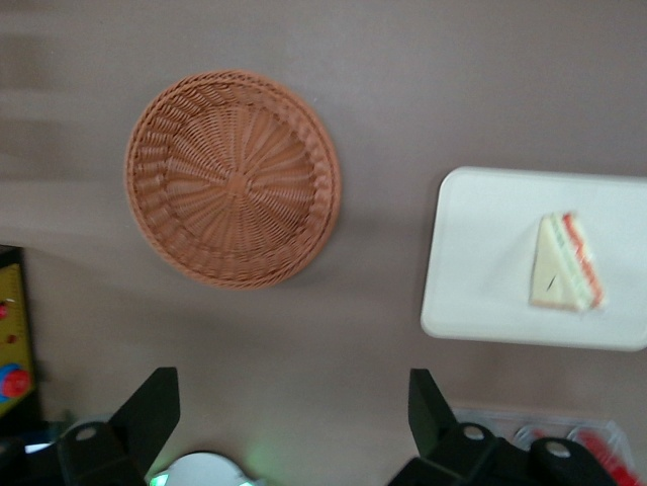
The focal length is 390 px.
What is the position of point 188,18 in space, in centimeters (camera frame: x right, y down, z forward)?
(-18.3, -30.5, 51.8)

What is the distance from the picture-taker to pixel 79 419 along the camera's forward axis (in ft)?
2.314

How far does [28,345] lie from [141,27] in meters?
0.534

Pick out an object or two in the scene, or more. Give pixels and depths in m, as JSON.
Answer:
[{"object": "sandwich", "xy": [569, 263], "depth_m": 0.533}, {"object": "cream-white tray", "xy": [484, 253], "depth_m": 0.594}, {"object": "round reddish-brown basket", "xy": [235, 178], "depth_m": 0.561}]

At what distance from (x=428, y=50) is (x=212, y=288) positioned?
0.468 m

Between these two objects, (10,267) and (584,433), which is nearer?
(10,267)

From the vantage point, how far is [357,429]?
694 millimetres

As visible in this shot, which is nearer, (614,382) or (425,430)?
(425,430)

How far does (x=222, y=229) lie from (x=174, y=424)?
461 millimetres

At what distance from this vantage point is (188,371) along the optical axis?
0.670m

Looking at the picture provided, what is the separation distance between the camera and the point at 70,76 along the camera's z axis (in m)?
0.543

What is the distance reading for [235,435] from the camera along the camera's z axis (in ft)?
2.313

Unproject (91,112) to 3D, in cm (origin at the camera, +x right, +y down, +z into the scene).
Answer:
(-33.5, -19.3, 55.5)

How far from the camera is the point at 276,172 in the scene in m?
0.557

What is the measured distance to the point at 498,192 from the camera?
0.568 meters

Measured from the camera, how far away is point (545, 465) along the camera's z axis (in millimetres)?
90

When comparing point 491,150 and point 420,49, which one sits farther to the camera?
point 491,150

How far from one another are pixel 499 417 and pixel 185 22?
78.6cm
